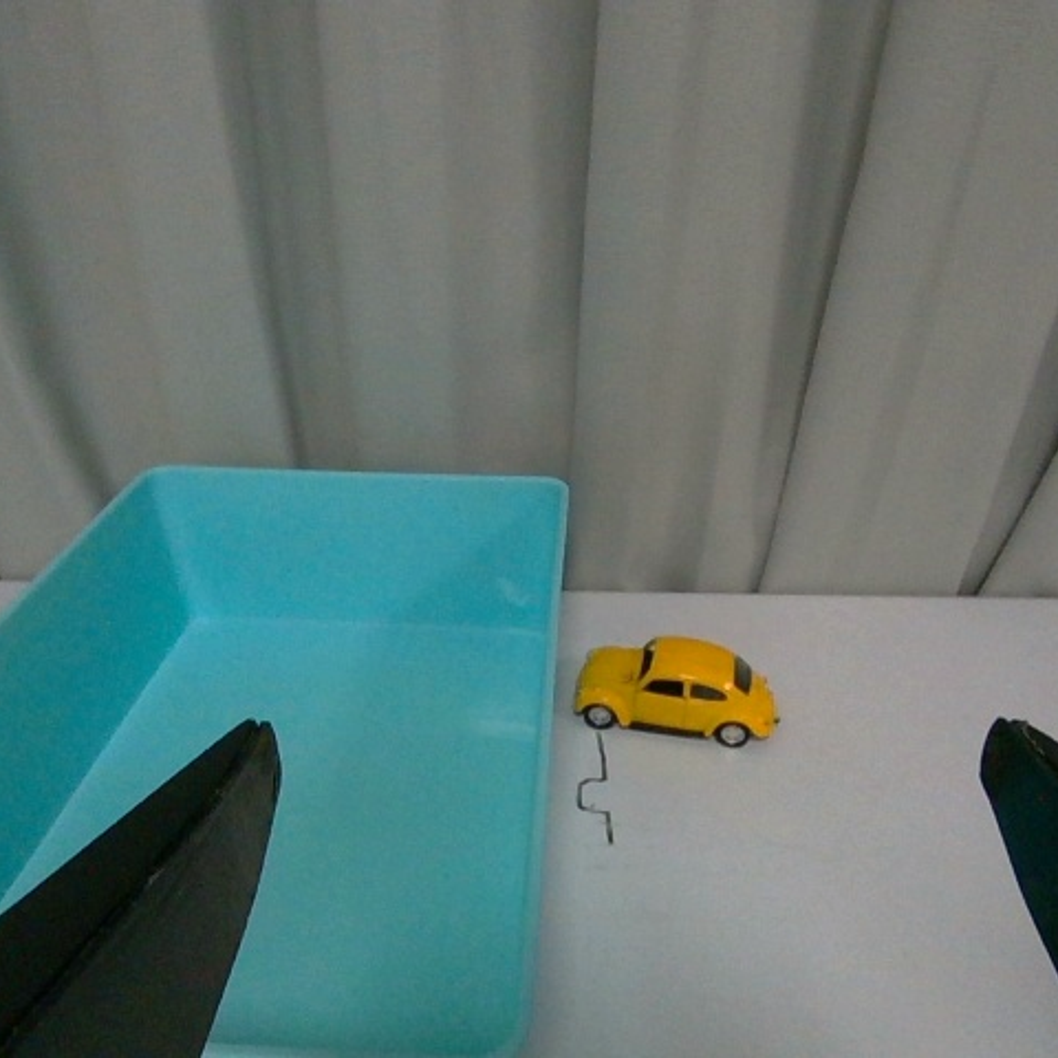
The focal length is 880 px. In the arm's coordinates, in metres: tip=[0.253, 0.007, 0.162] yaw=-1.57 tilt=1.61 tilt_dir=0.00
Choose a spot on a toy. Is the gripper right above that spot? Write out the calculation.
Toy: pixel (675, 684)
Spot straight below the gripper: below the image
Error right in the image ≈ 0.067 m
Error up in the image ≈ 0.286 m
Image right, in the arm's axes = (cos(yaw), sin(yaw)) = (cos(-1.57), sin(-1.57)) = (0.001, -1.000)
Image up, in the arm's axes = (-sin(yaw), cos(yaw)) = (1.000, 0.001)
Move = error right × image right + error up × image up = 0.067 × (0.001, -1.000) + 0.286 × (1.000, 0.001) = (0.286, -0.067) m
Goal = tip + move = (0.253, 0.007) + (0.286, -0.067) = (0.539, -0.060) m
Length of the move = √(0.286² + (-0.067)²) = 0.294 m
Lined up (within 0.02 m)? 0.294 ≥ 0.02, so no
